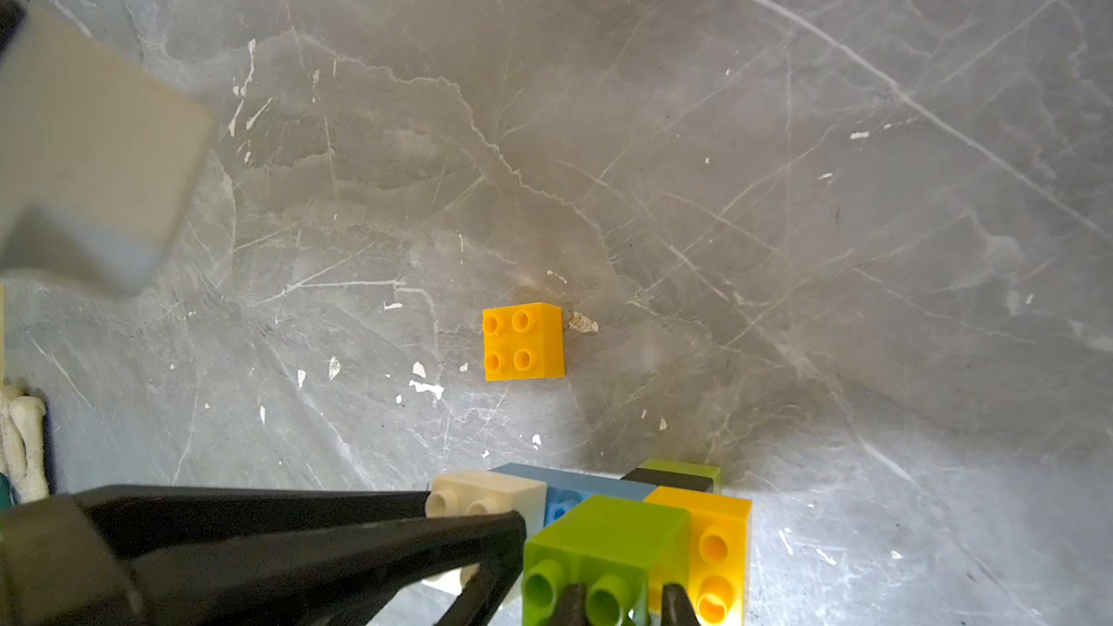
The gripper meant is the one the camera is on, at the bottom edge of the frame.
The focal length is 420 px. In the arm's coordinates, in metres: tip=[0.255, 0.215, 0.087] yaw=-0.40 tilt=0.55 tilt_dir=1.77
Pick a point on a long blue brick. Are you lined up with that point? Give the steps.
Long blue brick: at (572, 487)
Spot straight below the gripper: (622, 605)
Offset right in the picture ≈ -0.028 m
Offset up in the picture ≈ 0.013 m
Picture right, in the arm's axes = (cos(yaw), sin(yaw)) = (cos(-0.40), sin(-0.40)) = (0.921, -0.389)
Picture up, in the arm's axes = (-sin(yaw), cos(yaw)) = (0.389, 0.921)
Move = offset right · picture right + offset up · picture up = -0.028 · (0.921, -0.389) + 0.013 · (0.389, 0.921) = (-0.021, 0.023) m
Goal = tip + move = (0.255, 0.215) + (-0.021, 0.023) = (0.234, 0.238) m
Distance to move = √((-0.021)² + 0.023²) = 0.031 m
Lined up (within 0.02 m)? 0.031 ≥ 0.02, so no
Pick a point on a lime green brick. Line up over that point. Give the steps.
Lime green brick: at (690, 468)
Spot straight below the gripper: (622, 605)
Offset right in the picture ≈ 0.002 m
Offset up in the picture ≈ 0.011 m
Picture right, in the arm's axes = (cos(yaw), sin(yaw)) = (cos(-0.40), sin(-0.40)) = (0.921, -0.389)
Picture up, in the arm's axes = (-sin(yaw), cos(yaw)) = (0.389, 0.921)
Move = offset right · picture right + offset up · picture up = 0.002 · (0.921, -0.389) + 0.011 · (0.389, 0.921) = (0.006, 0.009) m
Goal = tip + move = (0.255, 0.215) + (0.006, 0.009) = (0.261, 0.224) m
Distance to move = √(0.006² + 0.009²) = 0.011 m
Lined up before the move (within 0.02 m)? 0.011 < 0.02, so yes
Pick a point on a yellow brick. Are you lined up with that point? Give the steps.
Yellow brick: at (525, 352)
Spot straight below the gripper: (622, 605)
Offset right in the picture ≈ -0.066 m
Offset up in the picture ≈ 0.053 m
Picture right, in the arm's axes = (cos(yaw), sin(yaw)) = (cos(-0.40), sin(-0.40)) = (0.921, -0.389)
Picture up, in the arm's axes = (-sin(yaw), cos(yaw)) = (0.389, 0.921)
Move = offset right · picture right + offset up · picture up = -0.066 · (0.921, -0.389) + 0.053 · (0.389, 0.921) = (-0.040, 0.074) m
Goal = tip + move = (0.255, 0.215) + (-0.040, 0.074) = (0.215, 0.289) m
Distance to move = √((-0.040)² + 0.074²) = 0.084 m
Lined up (within 0.02 m)? 0.084 ≥ 0.02, so no
